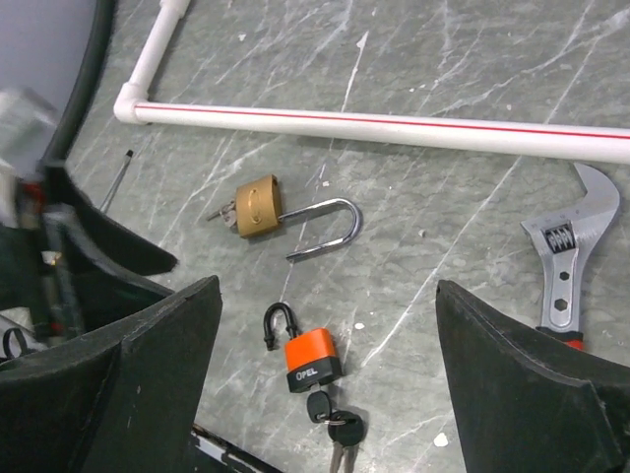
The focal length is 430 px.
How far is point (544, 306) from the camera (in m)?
0.298
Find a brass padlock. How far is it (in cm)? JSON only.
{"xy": [257, 199], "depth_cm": 42.9}
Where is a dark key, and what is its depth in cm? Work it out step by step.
Location: (318, 403)
Edges: (319, 390), (319, 423)
Size in pixels = 423 - 390 = 33 px
Physical size ≈ 2.5 cm
Distance = focal length × physical size / size in pixels = 430 × 2.5 / 33 = 32.6 cm
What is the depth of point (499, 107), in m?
0.368
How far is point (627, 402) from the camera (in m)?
0.048
